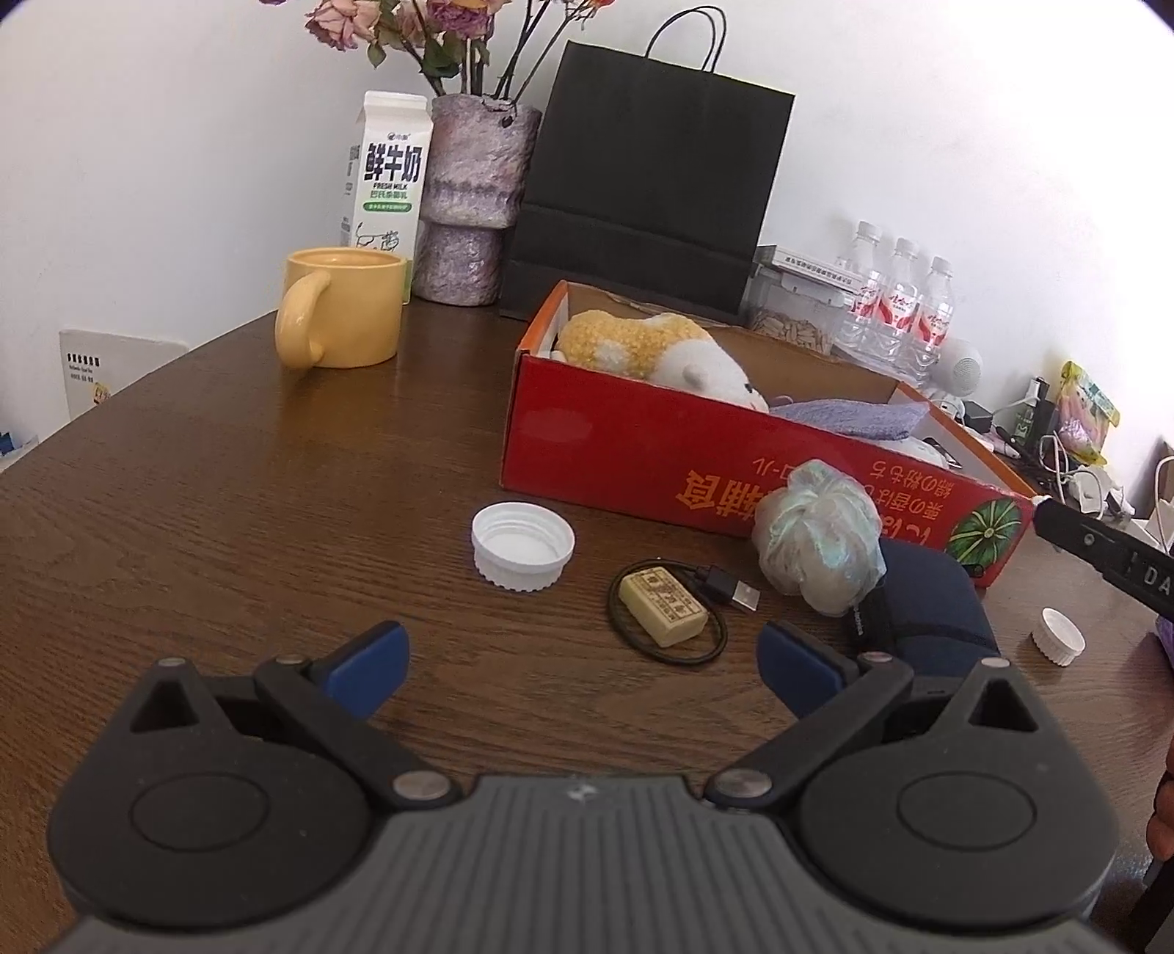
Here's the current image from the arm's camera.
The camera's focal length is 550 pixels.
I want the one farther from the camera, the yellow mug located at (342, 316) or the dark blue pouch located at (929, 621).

the yellow mug

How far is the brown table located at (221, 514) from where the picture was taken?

about 205 millimeters

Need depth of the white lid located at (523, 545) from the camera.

about 214 millimeters

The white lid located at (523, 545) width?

about 40 millimeters

